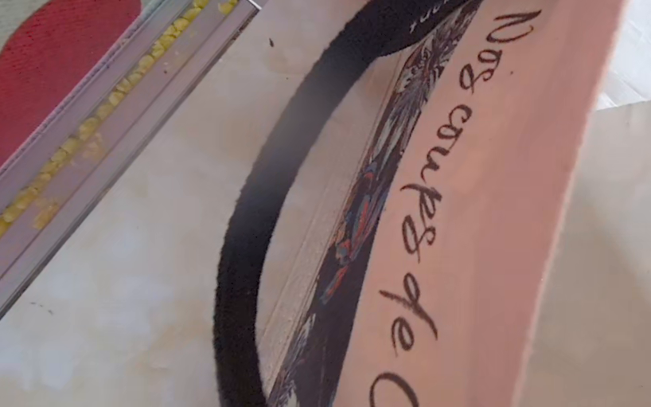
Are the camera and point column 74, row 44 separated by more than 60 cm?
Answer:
no
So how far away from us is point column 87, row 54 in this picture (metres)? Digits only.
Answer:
0.359
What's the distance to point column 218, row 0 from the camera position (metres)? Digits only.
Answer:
0.388
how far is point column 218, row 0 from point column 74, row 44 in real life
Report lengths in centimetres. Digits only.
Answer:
9.5
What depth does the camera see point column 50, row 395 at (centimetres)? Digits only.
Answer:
31.1
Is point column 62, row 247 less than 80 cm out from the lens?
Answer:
yes
